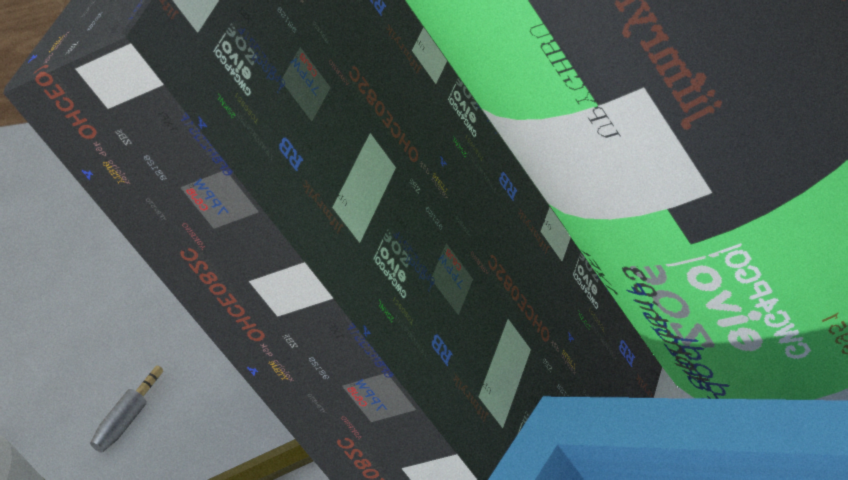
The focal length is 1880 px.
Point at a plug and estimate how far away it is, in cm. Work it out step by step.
Position in the image: (123, 413)
Edges: (95, 448), (160, 367)
Size in the image = sqrt((160 - 95)**2 + (448 - 367)**2) = 104 px
Actual size ~ 3.8 cm
Distance = focal length * actual size / size in the image = 1880 * 3.8 / 104 = 68.7 cm
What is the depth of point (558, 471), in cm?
36.3
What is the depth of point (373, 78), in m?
0.425
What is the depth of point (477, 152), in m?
0.452
